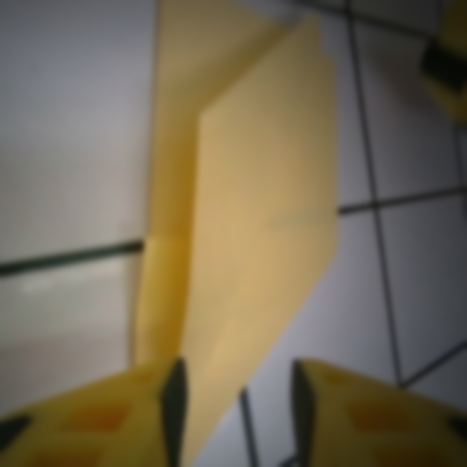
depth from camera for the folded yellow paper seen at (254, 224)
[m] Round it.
It's about 0.16 m away.
